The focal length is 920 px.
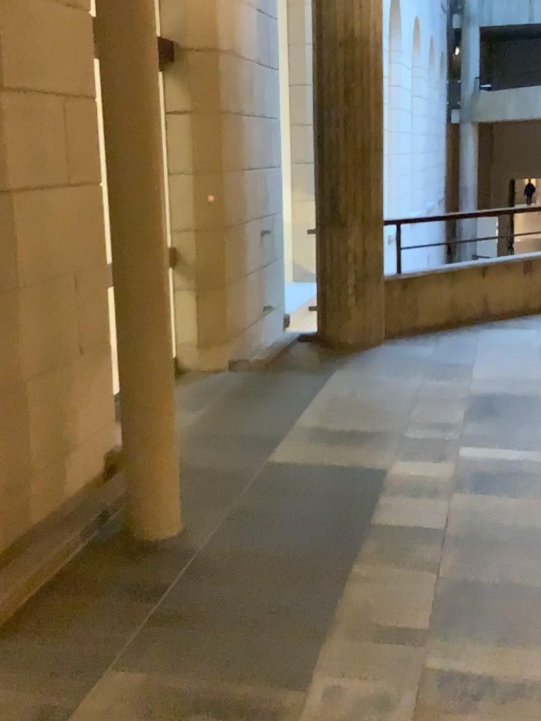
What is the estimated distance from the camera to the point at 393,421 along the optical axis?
5.00 meters

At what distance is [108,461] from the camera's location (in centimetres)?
438

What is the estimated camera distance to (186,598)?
10.4 ft

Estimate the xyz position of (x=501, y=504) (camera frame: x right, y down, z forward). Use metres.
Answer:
(0.96, 0.60, 3.86)

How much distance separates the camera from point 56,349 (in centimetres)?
398

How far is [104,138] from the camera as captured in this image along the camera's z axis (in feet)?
11.1

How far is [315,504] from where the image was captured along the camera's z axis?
3.95 metres

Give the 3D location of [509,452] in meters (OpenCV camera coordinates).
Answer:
(1.16, 0.44, 4.47)

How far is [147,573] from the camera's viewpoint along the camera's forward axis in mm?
3379

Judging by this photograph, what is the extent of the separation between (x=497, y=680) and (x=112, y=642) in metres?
1.15

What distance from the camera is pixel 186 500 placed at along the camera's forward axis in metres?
4.02

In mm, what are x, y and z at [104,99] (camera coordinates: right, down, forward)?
(-613, -965, 3359)

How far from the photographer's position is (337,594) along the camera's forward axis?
3.17m
